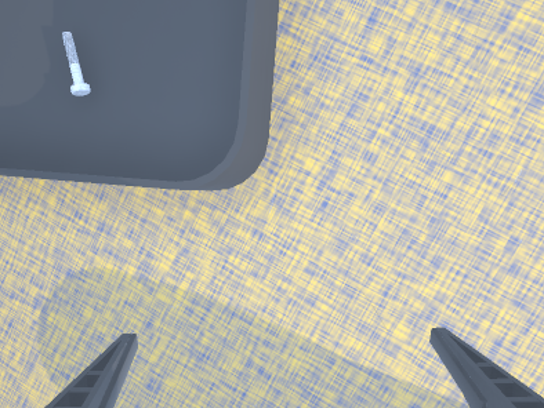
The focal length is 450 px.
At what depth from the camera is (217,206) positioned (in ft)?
0.906

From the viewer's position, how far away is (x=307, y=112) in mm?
265

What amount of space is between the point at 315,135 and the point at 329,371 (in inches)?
5.56

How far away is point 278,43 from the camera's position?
0.268 m

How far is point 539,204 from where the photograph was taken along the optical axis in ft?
0.802

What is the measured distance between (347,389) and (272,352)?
0.049m

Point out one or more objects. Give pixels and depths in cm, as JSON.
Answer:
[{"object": "bolt", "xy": [75, 66], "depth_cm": 27.9}, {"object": "bin", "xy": [129, 59], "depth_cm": 28.1}]

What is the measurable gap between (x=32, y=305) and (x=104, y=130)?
0.428 feet

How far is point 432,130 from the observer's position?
9.97 inches

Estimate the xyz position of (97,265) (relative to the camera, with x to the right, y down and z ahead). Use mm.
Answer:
(-115, 41, 291)

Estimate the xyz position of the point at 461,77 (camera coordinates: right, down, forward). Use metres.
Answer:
(0.104, -0.069, 0.250)

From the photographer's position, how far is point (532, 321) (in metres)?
0.246

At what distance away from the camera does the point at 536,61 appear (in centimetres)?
24.4

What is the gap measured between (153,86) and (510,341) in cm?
25.5

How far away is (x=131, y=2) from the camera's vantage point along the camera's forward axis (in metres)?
0.280

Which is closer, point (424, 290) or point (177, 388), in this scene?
point (424, 290)
